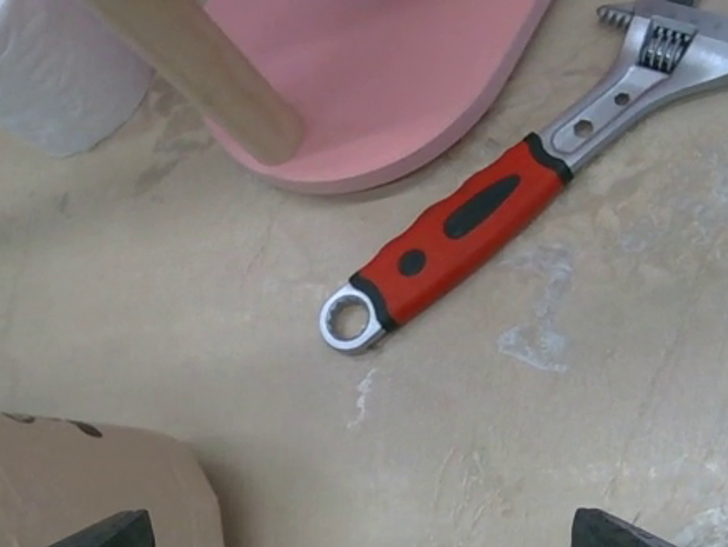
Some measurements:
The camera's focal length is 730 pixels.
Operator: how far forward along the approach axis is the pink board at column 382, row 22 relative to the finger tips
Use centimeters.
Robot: Roughly 28.1 centimeters.
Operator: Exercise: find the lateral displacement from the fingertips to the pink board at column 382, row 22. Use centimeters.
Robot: Best guess: 1.3 centimeters right.
